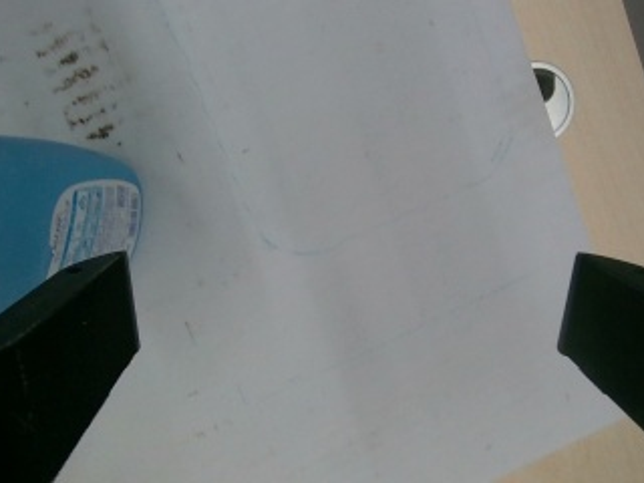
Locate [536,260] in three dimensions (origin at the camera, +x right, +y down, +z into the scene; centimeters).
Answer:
(14.2, 1.3, 29.5)

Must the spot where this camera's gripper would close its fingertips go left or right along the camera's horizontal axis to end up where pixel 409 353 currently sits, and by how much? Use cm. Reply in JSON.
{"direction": "right", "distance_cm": 5.3}

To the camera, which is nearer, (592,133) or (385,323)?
(385,323)

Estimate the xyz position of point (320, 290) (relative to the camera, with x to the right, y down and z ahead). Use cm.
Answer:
(-0.1, 3.1, 27.7)

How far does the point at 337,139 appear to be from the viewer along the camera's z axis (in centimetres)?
27.1

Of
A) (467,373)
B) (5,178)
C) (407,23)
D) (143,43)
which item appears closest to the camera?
(5,178)

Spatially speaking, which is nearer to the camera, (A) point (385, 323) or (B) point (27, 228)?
(B) point (27, 228)

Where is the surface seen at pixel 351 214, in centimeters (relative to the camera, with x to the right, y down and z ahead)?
(1.8, -1.7, 27.6)

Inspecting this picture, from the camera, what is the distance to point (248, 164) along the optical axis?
0.265m

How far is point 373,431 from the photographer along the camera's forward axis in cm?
29.0

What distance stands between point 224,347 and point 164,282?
55 mm

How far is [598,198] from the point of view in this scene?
12.42 inches

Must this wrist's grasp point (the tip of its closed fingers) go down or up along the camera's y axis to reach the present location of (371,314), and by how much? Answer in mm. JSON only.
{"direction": "down", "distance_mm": 41}

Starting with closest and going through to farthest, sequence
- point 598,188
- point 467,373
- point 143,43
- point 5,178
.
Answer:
point 5,178 → point 143,43 → point 467,373 → point 598,188

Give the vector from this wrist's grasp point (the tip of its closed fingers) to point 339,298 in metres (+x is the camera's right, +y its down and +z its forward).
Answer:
(0.006, 0.030, 0.167)

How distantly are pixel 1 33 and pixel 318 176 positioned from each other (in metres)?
0.199

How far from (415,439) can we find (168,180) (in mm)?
232

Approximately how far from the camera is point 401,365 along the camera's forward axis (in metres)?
0.288

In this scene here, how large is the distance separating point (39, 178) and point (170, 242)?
0.128 m

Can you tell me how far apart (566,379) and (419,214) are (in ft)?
0.508

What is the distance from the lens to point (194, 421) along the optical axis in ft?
0.898

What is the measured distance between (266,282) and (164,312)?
66mm

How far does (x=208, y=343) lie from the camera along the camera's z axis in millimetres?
271

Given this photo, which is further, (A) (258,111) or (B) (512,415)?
(B) (512,415)

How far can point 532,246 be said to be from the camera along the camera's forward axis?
29.4 cm

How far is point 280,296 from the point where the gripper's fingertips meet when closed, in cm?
16.7

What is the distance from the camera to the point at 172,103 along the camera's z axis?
0.256 m
